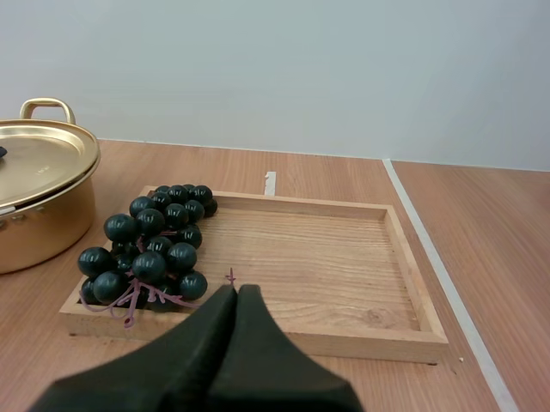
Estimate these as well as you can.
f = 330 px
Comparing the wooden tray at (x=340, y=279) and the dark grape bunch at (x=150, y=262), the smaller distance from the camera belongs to the dark grape bunch.
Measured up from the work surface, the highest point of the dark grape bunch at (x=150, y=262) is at 66mm.
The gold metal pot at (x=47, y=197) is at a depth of 247mm.
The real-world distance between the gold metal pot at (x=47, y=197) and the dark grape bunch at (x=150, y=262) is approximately 104mm.
